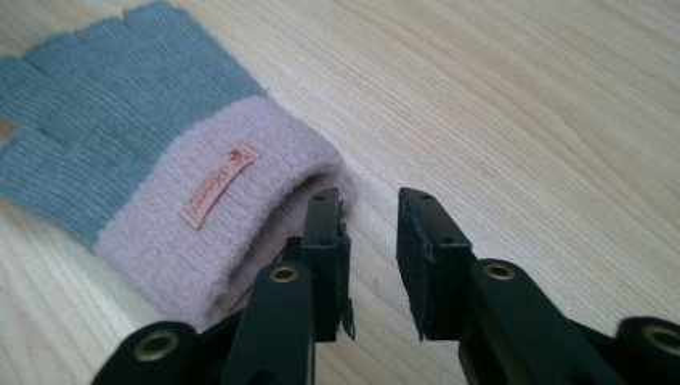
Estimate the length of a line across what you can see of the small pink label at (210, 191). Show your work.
True size: about 3.1 cm
Opposite edges: (188, 218), (248, 148)
Size in the image = sqrt((248 - 188)^2 + (218 - 148)^2) = 92 px
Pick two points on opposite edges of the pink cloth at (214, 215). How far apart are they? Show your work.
True size: about 7.9 cm
Opposite edges: (140, 289), (305, 126)
Size in the image = sqrt((305 - 140)^2 + (289 - 126)^2) = 232 px
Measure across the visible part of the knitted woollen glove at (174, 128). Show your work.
True size: about 10.5 cm
Opposite edges: (75, 238), (234, 63)
Size in the image = sqrt((234 - 75)^2 + (238 - 63)^2) = 236 px
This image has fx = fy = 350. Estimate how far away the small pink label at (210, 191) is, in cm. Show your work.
Depth = focal length * true size / size in the image = 350 * 3.1 / 92 = 11.8 cm
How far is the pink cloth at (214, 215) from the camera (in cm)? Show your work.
Depth = focal length * true size / size in the image = 350 * 7.9 / 232 = 11.9 cm
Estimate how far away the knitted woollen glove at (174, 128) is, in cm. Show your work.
Depth = focal length * true size / size in the image = 350 * 10.5 / 236 = 15.6 cm
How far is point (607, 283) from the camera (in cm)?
15.0
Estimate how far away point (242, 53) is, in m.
0.189
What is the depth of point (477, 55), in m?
0.199
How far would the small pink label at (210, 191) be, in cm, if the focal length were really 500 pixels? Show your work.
Depth = focal length * true size / size in the image = 500 * 3.1 / 92 = 16.8 cm
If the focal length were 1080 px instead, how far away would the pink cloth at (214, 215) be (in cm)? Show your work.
Depth = focal length * true size / size in the image = 1080 * 7.9 / 232 = 36.8 cm
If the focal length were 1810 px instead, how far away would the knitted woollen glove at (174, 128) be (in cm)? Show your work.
Depth = focal length * true size / size in the image = 1810 * 10.5 / 236 = 80.5 cm
